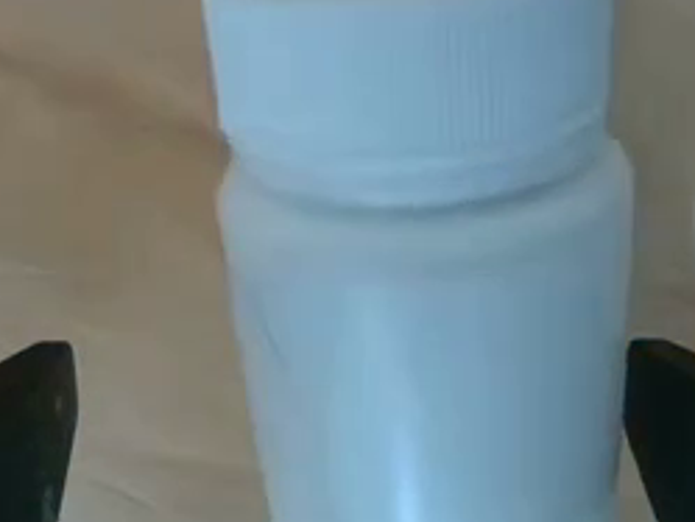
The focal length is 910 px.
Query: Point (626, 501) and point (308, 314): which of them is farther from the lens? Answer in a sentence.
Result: Ranking point (626, 501) and point (308, 314) by depth, the farther comes out as point (626, 501).
